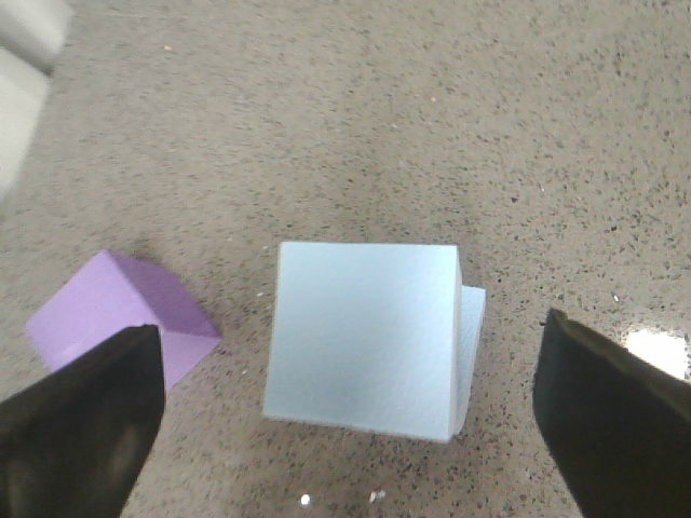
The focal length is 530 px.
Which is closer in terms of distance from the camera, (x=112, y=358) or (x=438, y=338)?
(x=112, y=358)

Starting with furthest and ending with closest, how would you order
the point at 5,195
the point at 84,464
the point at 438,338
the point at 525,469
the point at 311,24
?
the point at 5,195 > the point at 311,24 > the point at 525,469 > the point at 438,338 > the point at 84,464

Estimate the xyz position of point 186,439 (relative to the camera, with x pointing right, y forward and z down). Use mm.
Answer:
(-90, 301, 115)

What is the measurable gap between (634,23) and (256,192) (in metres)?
0.237

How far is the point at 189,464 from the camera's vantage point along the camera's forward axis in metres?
0.297

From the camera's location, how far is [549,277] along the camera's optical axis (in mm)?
274

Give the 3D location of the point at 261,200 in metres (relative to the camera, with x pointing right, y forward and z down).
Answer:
(-0.052, 0.328, -0.022)

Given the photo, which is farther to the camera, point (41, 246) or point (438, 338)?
point (41, 246)

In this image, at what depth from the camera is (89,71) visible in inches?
15.37

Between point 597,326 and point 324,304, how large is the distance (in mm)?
160

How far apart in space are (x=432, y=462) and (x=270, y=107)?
9.07 inches

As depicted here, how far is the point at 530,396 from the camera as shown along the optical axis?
26.2cm

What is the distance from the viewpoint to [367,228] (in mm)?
306

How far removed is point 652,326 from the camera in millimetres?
257

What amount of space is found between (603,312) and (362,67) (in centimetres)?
19.8

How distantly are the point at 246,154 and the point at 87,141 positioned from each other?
12.3 cm

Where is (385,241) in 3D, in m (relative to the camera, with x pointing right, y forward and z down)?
(0.023, 0.301, 0.003)

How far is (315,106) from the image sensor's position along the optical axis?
33.5cm

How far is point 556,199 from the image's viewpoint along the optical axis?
0.930ft

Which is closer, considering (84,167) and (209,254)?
(209,254)

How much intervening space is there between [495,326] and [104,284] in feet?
0.659

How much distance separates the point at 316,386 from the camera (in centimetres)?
16.8

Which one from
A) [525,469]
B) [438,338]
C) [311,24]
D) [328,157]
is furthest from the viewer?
[311,24]
